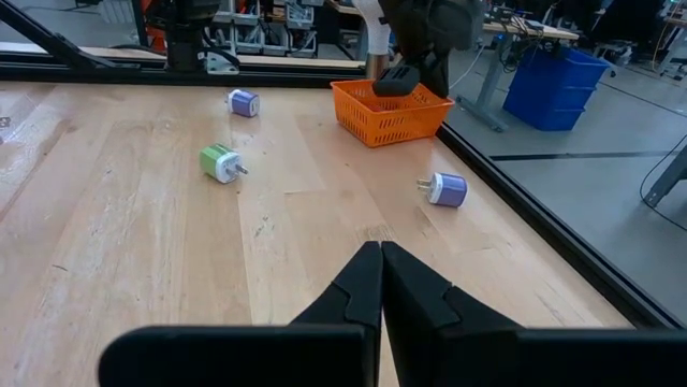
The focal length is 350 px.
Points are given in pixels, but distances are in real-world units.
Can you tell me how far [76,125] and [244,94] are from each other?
0.675 ft

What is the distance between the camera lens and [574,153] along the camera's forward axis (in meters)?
2.58

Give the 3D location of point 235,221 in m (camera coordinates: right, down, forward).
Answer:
(-0.102, 0.025, 0.322)

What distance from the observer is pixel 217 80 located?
575mm

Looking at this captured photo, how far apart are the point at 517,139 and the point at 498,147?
29.7 centimetres

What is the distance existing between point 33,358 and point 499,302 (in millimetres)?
321

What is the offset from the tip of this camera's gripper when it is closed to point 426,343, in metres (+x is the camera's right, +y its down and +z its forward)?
(0.004, 0.008, -0.047)

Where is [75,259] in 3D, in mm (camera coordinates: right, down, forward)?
(-207, 49, 263)

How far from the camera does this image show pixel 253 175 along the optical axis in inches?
15.17

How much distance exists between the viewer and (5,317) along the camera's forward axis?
0.22 meters

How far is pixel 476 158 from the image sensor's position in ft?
1.50

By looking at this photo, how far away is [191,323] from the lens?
23.5cm

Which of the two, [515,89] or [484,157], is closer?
[484,157]

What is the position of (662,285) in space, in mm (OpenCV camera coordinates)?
(1402, 399, 1523)

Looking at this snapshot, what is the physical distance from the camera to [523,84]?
113.64 inches

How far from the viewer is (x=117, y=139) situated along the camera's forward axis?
408 millimetres

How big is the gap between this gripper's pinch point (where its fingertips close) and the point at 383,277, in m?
0.03

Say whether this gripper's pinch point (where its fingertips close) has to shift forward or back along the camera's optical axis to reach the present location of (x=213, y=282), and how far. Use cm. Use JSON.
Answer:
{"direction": "forward", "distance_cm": 15.5}

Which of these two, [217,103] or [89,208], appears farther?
[217,103]

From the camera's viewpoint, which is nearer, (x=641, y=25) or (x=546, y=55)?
(x=546, y=55)

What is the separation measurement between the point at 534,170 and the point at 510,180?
2.13 m

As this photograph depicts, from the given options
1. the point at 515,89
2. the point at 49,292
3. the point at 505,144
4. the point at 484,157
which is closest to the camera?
the point at 49,292

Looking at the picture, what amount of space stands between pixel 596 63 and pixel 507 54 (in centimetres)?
67.2

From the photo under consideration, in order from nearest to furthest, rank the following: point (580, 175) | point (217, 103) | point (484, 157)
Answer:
point (484, 157) → point (217, 103) → point (580, 175)

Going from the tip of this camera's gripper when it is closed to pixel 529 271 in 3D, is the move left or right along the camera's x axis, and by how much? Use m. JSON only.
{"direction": "right", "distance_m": 0.160}

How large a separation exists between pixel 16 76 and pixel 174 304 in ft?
1.60

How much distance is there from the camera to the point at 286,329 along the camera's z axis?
35 millimetres
